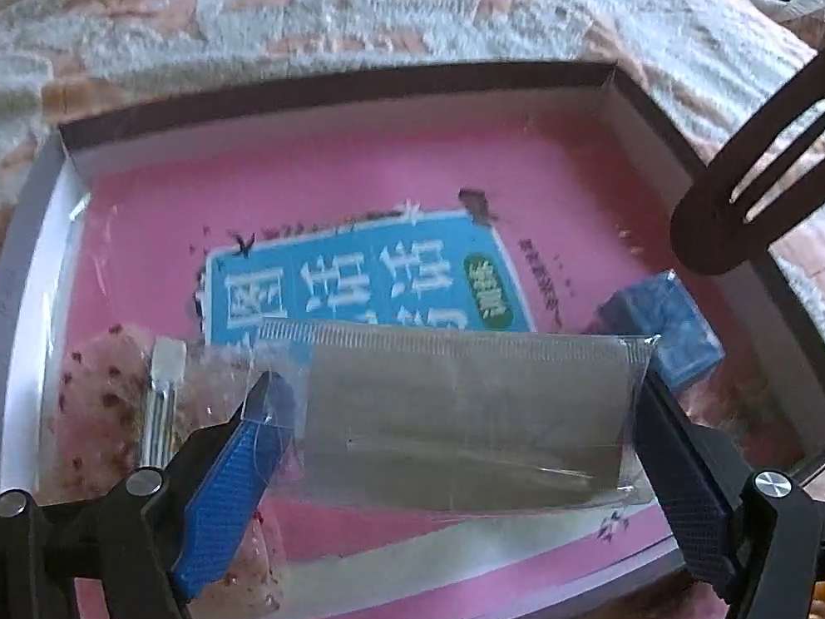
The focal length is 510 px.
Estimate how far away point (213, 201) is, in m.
0.21
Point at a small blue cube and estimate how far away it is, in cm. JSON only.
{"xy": [667, 319], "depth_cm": 17.3}
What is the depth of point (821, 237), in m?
0.25
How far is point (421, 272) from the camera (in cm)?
20.1
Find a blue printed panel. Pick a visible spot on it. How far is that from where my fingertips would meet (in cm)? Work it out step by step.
Where the fingertips would meet: at (456, 384), depth ~ 13.1 cm
Blue printed panel: at (368, 286), depth ~ 19.4 cm
Ahead = object depth - fingertip depth = 19.4 - 13.1 = 6.3 cm
Right of the fingertips ~ -3.4 cm
Down from the fingertips ~ -2.1 cm
Total distance = sqrt(ahead**2 + right**2 + down**2) = sqrt(6.3**2 + (-3.4)**2 + (-2.1)**2) = 7.5 cm
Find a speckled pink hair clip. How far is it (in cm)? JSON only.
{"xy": [125, 385], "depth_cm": 12.7}
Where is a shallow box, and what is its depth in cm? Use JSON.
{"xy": [35, 252], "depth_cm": 16.1}
